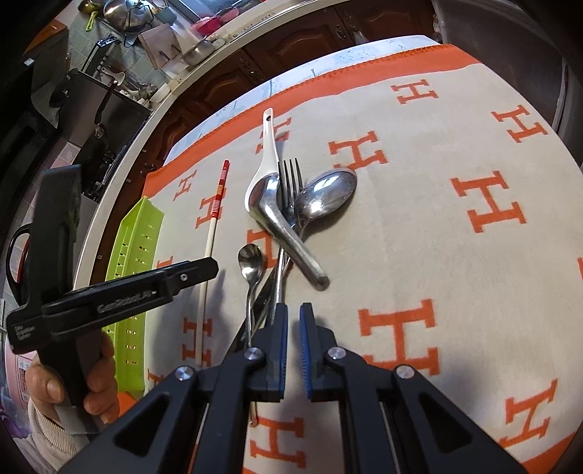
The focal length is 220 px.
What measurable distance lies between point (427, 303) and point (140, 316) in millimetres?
319

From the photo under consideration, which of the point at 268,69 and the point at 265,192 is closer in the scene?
the point at 265,192

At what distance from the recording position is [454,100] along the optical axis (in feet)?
0.46

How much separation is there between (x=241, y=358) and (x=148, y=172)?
2.332 feet

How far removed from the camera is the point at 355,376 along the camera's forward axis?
6.4 cm

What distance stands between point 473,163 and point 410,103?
97mm

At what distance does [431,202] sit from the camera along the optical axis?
12.7cm

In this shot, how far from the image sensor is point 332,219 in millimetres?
161

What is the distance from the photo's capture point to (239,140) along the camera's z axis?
0.28m

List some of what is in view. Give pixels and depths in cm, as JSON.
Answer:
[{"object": "large spoon", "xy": [328, 193], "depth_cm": 16.2}, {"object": "teaspoon", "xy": [250, 259], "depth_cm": 17.4}, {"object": "fork", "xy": [290, 179], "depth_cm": 18.1}]

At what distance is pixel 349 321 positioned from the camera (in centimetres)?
12.8

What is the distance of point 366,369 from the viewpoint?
6.7 cm

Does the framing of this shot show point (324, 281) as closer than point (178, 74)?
Yes

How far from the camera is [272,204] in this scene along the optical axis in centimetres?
16.3

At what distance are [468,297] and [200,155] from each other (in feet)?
1.32

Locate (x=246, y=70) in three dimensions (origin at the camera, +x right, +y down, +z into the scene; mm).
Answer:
(-170, -683, 630)

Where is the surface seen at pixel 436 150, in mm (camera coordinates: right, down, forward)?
(115, -79, 136)

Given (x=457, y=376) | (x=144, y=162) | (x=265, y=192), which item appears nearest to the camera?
(x=457, y=376)
